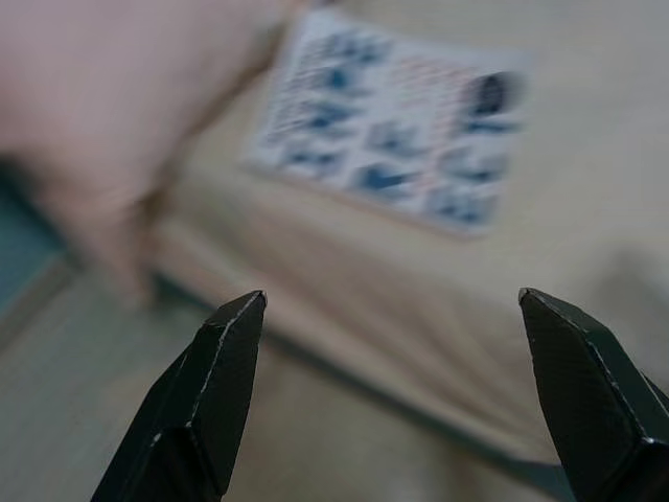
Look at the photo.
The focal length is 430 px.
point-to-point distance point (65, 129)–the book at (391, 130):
24 centimeters.
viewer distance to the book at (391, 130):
35 centimeters.
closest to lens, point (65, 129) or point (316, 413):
Point (65, 129).
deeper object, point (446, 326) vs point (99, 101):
Point (446, 326).
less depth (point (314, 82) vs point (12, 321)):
Point (314, 82).
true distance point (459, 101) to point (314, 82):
13 centimeters.
